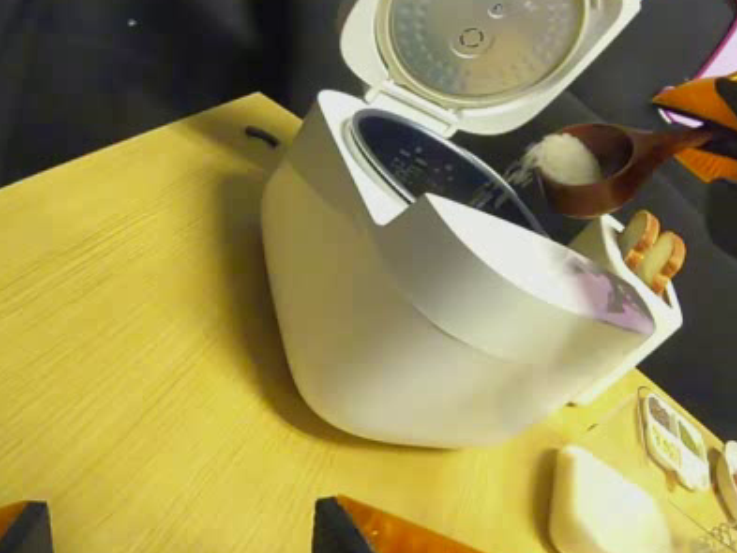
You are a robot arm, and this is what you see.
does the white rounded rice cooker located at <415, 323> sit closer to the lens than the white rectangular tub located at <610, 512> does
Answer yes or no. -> yes
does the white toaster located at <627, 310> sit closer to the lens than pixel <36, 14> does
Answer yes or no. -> yes
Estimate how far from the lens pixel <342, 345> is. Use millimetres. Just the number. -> 367
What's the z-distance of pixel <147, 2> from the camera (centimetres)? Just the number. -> 78.0
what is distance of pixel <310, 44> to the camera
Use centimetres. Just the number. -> 79.6
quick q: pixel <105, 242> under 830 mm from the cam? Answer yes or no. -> yes
